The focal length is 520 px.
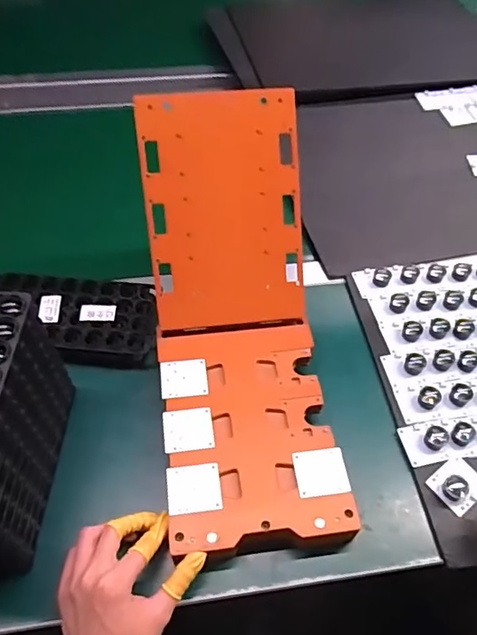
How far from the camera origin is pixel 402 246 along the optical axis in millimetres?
698

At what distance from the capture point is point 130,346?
0.569m

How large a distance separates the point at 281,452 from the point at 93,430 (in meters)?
0.197

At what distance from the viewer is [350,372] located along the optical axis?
0.574 m

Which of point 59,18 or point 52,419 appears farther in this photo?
point 59,18

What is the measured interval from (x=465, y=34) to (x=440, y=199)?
0.512 m

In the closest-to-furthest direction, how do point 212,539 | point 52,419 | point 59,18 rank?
point 212,539 < point 52,419 < point 59,18

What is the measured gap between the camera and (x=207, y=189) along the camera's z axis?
538mm

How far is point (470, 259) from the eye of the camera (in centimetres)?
66.9

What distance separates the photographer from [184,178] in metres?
0.535

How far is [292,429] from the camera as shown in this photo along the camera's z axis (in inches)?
19.76

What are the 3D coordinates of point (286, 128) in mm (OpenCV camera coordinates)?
(49, -187, 535)

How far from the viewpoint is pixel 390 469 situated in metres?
0.507

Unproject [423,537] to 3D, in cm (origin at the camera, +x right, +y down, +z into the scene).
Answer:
(17.5, 20.8, 46.7)

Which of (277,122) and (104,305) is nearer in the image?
(277,122)

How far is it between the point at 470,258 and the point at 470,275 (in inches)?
1.12

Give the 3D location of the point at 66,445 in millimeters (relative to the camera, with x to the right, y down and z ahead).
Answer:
(-176, 132, 521)

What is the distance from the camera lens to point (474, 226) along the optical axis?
726mm

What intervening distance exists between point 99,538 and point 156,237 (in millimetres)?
296

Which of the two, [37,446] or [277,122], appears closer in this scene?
[37,446]

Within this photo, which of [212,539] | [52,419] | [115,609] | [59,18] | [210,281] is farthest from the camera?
[59,18]

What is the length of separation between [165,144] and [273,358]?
0.241 meters

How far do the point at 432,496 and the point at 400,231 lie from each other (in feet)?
1.240
